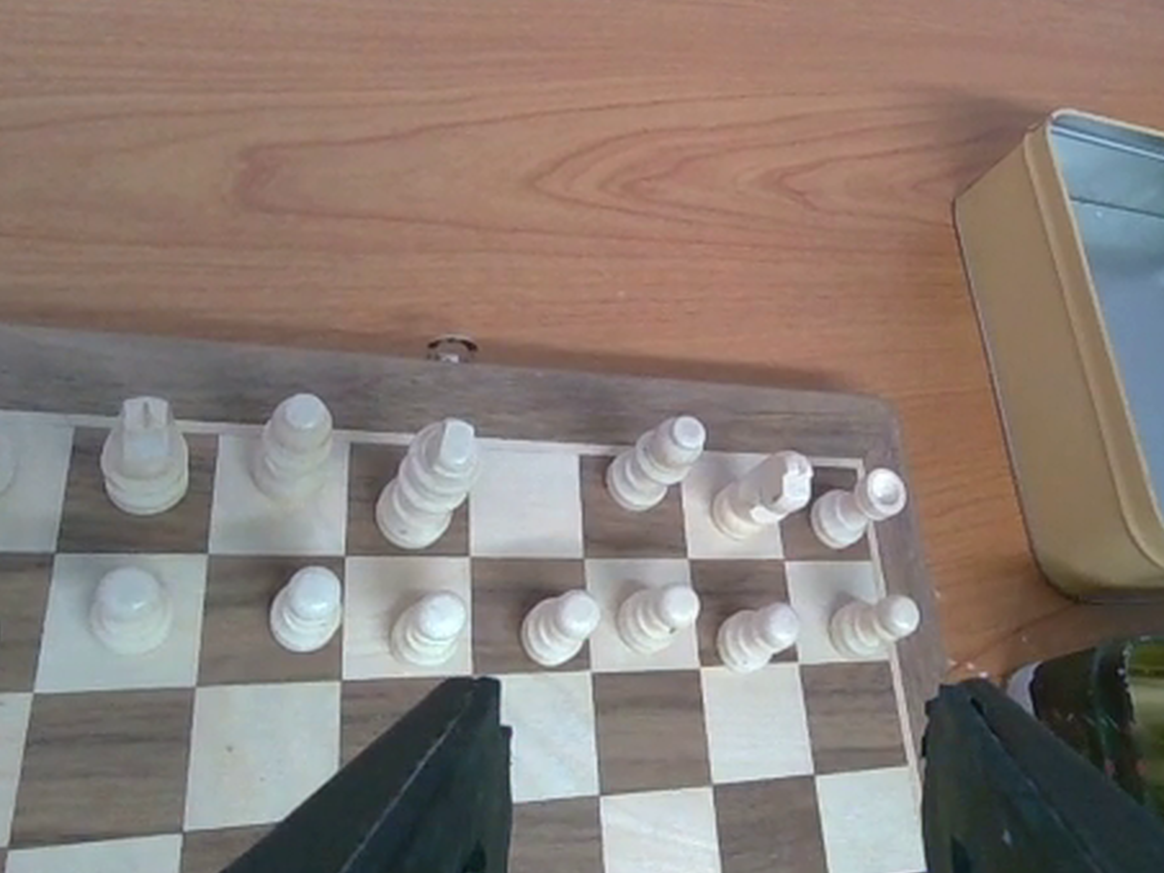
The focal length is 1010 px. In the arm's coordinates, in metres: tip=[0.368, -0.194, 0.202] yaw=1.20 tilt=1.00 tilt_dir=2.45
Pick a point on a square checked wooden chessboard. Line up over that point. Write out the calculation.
Square checked wooden chessboard: pixel (75, 784)
Spot straight below the gripper: (384, 846)
Gap right in the image: about -0.067 m
Gap up in the image: about 0.008 m
Image right, in the arm's axes = (cos(yaw), sin(yaw)) = (cos(1.20), sin(1.20)) = (0.362, 0.932)
Image up, in the arm's axes = (-sin(yaw), cos(yaw)) = (-0.932, 0.362)
Move = gap right * image right + gap up * image up = -0.067 * (0.362, 0.932) + 0.008 * (-0.932, 0.362) = (-0.032, -0.060) m
Goal = tip + move = (0.368, -0.194) + (-0.032, -0.060) = (0.336, -0.254) m
Length of the move = sqrt((-0.032)^2 + (-0.060)^2) = 0.068 m
Lined up before the move (within 0.02 m)? 0.068 >= 0.02, so no
